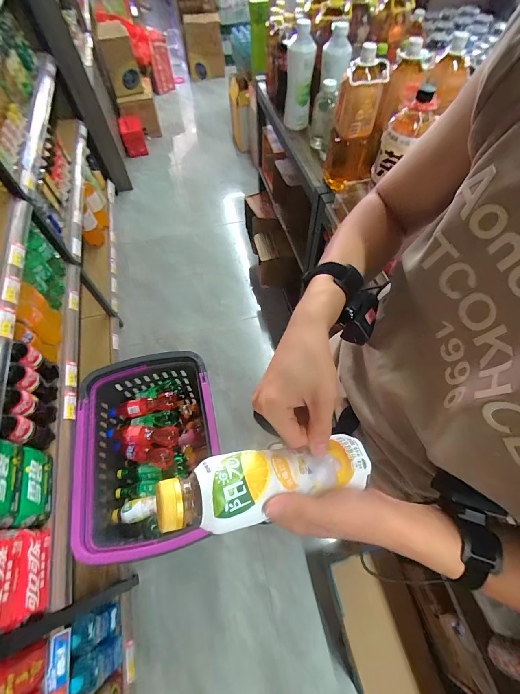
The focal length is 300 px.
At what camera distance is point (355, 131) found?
0.80 metres

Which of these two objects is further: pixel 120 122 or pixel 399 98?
pixel 120 122

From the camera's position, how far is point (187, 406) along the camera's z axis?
135.2cm

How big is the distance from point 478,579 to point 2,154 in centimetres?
145.1

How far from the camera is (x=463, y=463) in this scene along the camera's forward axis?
29.9cm

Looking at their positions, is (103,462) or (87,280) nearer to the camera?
(103,462)

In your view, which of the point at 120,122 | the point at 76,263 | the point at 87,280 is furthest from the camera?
the point at 120,122

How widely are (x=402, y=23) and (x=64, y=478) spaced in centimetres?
187.5

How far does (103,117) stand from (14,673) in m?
2.59

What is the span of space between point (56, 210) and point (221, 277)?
981 millimetres

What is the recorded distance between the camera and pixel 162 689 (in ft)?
3.31

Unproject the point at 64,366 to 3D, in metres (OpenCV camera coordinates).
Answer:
(-0.665, 0.066, 1.037)

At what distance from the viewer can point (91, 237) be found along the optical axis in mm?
1721

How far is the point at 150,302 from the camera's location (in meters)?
1.83

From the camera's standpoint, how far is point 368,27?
105.5 centimetres

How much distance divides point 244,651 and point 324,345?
4.183 ft

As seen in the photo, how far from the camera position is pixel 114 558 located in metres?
0.79

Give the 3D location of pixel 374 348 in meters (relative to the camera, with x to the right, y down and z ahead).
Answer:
(0.152, 0.002, 0.405)

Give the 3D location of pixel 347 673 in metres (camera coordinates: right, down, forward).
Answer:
(0.290, 1.079, 1.006)

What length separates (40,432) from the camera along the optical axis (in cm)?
89.5

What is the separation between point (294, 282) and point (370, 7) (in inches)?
42.28

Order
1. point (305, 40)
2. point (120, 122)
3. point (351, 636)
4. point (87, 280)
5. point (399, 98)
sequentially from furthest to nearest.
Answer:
point (120, 122) > point (87, 280) > point (305, 40) > point (351, 636) > point (399, 98)

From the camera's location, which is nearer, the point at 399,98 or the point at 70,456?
the point at 399,98
